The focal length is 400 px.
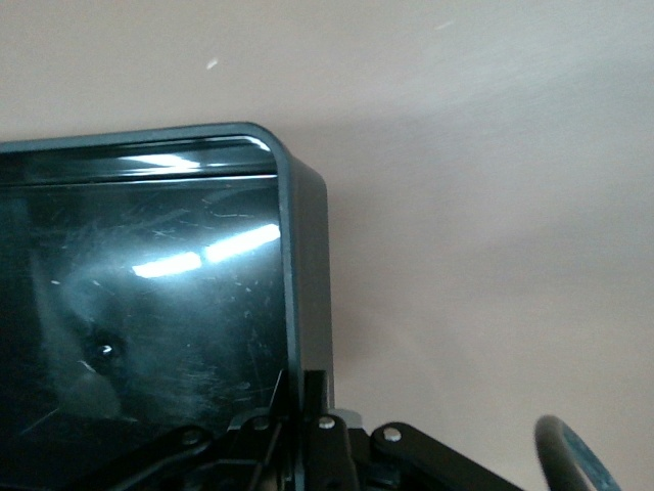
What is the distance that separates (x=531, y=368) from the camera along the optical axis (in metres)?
0.263

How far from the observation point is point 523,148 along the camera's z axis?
0.769 ft

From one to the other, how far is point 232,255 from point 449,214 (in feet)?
0.443

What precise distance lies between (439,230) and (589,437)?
18.0 cm

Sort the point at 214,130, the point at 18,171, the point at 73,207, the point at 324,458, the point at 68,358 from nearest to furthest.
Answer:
the point at 324,458 → the point at 214,130 → the point at 18,171 → the point at 73,207 → the point at 68,358

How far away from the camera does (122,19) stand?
23.9 centimetres

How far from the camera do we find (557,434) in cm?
25.7

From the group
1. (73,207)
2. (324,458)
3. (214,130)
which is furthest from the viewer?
(73,207)

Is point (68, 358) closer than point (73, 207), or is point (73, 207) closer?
point (73, 207)

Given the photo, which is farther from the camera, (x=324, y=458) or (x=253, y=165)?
(x=253, y=165)

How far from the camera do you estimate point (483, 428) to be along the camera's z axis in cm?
27.6

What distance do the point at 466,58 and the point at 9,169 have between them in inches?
10.00

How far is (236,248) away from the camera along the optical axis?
0.765 feet

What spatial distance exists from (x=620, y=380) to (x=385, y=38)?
0.265 metres

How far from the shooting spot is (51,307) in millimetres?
258

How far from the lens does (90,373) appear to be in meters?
0.260

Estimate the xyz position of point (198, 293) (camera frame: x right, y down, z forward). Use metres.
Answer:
(-0.080, 0.028, 0.243)

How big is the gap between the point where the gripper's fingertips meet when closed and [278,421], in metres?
0.045

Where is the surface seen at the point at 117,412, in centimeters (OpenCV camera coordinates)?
(-14.0, 10.9, 25.8)

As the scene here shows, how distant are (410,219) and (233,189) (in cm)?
10.9

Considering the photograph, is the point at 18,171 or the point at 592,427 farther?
the point at 592,427

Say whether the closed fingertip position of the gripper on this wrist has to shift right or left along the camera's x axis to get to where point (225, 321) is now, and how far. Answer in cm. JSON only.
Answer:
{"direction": "left", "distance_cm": 5.3}

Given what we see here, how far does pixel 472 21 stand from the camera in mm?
223

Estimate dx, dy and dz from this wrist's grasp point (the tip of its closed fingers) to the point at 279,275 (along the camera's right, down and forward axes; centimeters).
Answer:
(-1.9, -4.3, 7.0)

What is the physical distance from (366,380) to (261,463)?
0.630 feet

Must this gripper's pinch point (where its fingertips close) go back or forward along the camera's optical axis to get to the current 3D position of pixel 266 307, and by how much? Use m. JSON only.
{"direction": "forward", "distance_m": 0.072}

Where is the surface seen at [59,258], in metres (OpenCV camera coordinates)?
(-0.172, 0.007, 0.249)
